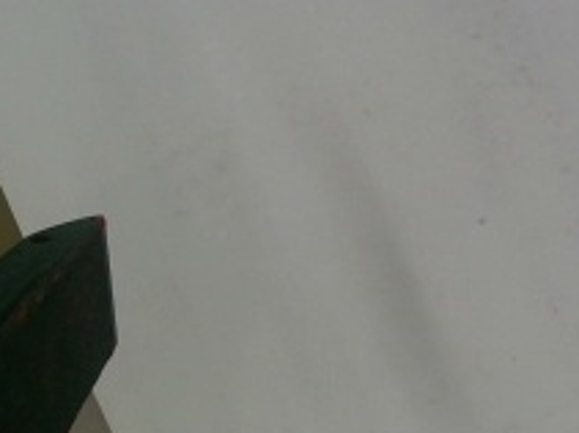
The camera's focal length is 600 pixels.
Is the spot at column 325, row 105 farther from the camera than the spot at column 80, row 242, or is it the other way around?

the spot at column 325, row 105

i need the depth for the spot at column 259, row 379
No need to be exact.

23 cm

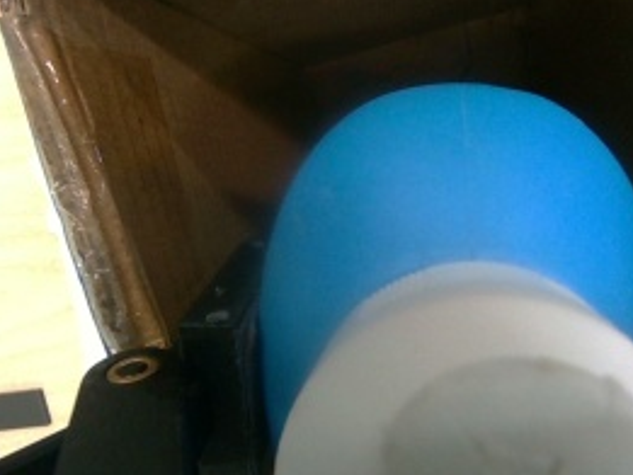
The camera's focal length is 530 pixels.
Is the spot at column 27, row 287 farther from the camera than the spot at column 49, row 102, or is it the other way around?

the spot at column 27, row 287

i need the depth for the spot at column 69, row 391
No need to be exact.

30 cm

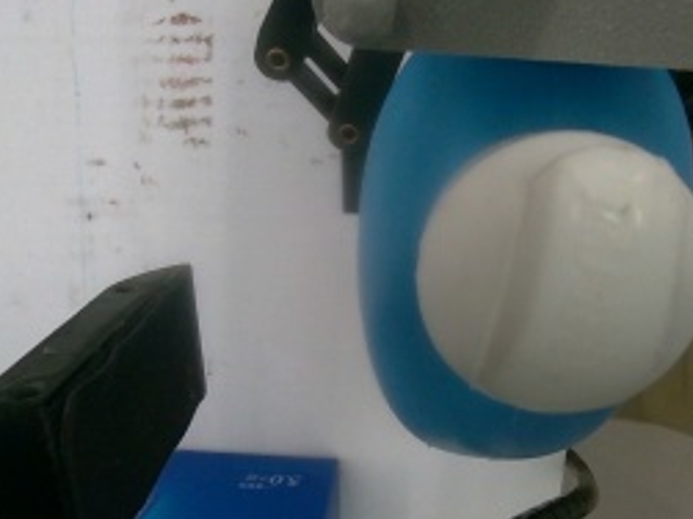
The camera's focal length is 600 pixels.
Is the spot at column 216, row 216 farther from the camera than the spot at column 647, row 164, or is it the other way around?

the spot at column 216, row 216

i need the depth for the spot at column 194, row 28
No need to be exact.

34 cm

